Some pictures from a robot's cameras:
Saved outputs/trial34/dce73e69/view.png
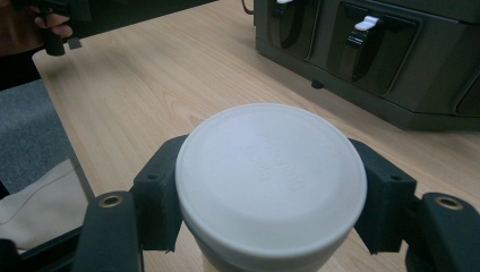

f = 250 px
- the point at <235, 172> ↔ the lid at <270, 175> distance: 0.01 metres.
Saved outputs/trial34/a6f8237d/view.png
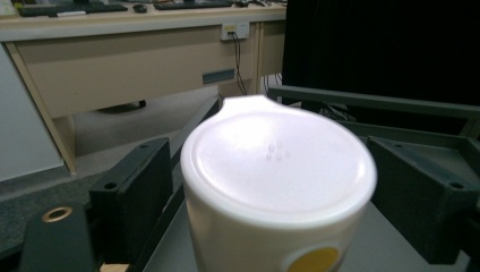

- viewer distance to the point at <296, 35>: 1.25 metres.
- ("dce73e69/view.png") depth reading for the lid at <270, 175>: 0.07 metres.
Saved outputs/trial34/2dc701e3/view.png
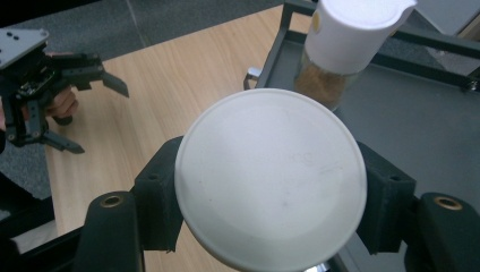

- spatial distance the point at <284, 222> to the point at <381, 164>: 0.04 metres.
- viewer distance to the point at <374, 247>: 0.08 metres.
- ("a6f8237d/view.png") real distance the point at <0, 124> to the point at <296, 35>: 1.48 metres.
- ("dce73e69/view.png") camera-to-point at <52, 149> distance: 1.04 metres.
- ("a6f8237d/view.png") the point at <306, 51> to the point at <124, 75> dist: 0.92 metres.
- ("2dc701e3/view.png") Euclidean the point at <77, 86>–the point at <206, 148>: 0.46 metres.
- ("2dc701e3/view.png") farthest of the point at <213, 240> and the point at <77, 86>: The point at <77, 86>.
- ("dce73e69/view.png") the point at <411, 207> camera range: 0.07 metres.
